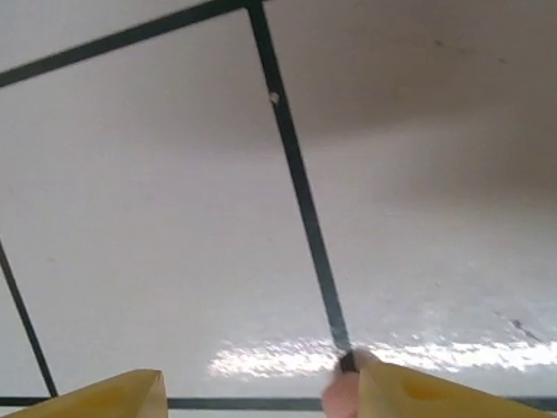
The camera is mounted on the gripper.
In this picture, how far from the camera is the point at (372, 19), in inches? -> 4.5 in
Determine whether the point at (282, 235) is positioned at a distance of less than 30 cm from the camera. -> yes
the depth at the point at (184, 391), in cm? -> 16.3 cm
